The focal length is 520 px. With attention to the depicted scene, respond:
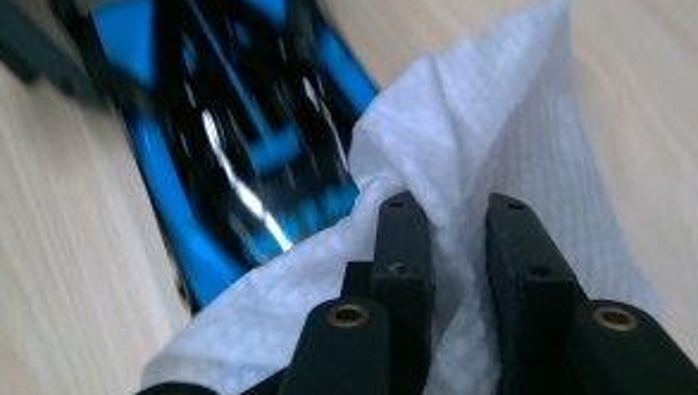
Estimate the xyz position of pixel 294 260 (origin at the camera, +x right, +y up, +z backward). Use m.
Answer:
(-0.010, -0.012, -0.097)

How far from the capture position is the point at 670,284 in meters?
0.124

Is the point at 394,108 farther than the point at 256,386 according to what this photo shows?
Yes

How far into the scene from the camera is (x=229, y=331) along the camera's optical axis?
0.093 m

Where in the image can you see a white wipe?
(515,98)

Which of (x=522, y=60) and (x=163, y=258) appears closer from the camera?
(x=522, y=60)

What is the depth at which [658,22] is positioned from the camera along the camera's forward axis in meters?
0.159

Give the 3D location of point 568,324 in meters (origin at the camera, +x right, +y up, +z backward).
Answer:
(0.030, -0.017, -0.068)

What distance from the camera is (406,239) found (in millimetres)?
81

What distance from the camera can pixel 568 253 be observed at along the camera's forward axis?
0.111 m

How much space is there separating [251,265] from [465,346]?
0.184ft

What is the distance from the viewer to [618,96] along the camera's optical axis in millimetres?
150

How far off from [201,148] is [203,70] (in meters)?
0.023

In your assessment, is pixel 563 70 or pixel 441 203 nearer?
pixel 441 203

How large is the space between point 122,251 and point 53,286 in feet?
0.065

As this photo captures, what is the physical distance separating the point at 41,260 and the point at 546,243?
0.454 ft

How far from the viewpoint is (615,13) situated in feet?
0.537

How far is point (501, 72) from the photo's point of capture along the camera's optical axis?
0.401ft
